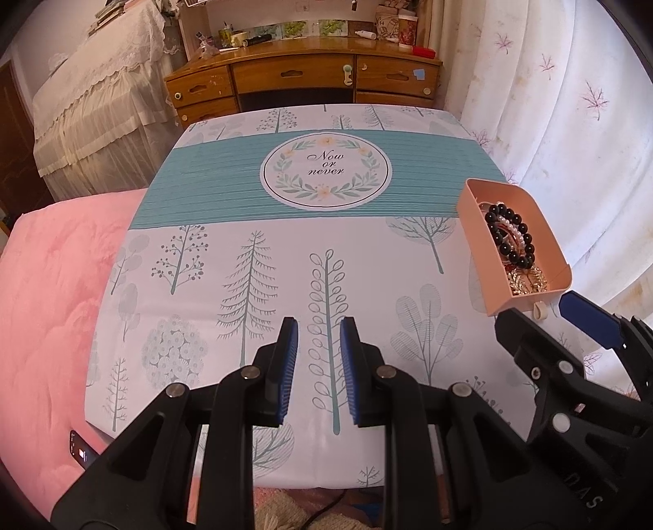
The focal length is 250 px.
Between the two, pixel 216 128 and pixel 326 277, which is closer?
pixel 326 277

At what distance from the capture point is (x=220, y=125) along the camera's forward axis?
48.3 cm

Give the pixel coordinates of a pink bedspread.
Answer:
(48, 286)

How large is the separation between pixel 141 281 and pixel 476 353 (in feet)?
1.34

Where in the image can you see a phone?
(82,451)

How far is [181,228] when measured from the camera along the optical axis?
316mm

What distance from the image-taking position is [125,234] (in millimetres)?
321

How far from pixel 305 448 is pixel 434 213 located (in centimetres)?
31.2

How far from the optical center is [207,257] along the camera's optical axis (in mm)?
287

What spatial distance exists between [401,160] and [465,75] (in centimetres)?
57.6

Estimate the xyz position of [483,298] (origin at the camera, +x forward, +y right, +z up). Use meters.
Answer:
(0.238, 0.186, -0.048)

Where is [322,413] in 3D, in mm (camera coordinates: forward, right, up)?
(190, 2, -139)

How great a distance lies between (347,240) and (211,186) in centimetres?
23.6

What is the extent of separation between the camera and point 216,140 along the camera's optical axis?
1.464 ft

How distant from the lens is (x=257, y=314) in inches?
9.65

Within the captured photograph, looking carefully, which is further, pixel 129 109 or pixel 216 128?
pixel 129 109

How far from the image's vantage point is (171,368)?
21.2cm

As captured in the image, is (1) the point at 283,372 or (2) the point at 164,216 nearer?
(1) the point at 283,372

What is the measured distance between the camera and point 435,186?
1.115ft
